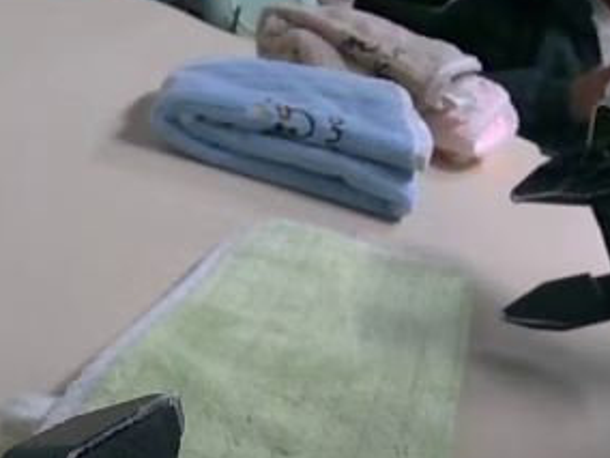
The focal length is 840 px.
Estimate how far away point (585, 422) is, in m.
0.363
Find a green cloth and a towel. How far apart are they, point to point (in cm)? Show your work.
Green cloth: at (312, 355), depth ≈ 32.9 cm
Towel: at (336, 136), depth ≈ 48.7 cm
Difference across the image ≈ 12.6 cm
Depth difference = 48.7 − 32.9 = 15.8 cm
Straight-line distance = √(difference across the image² + depth difference²) = √(12.6² + 15.8²) = 20.2 cm
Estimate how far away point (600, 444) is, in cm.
35.1
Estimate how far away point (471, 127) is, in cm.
64.9
